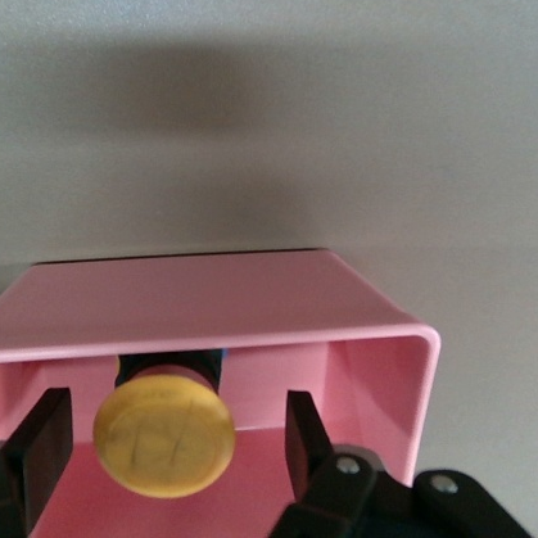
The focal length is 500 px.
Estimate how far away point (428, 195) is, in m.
0.203
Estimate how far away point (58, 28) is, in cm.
16.6
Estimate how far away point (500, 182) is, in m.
0.204
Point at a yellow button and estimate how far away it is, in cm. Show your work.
Location: (163, 439)
Edge pixels: (94, 436), (234, 436)
Span in pixels = 234 - 94 = 140 px
Actual span ~ 3.7 cm
Depth = focal length * actual span / span in pixels = 500 * 3.7 / 140 = 13.2 cm
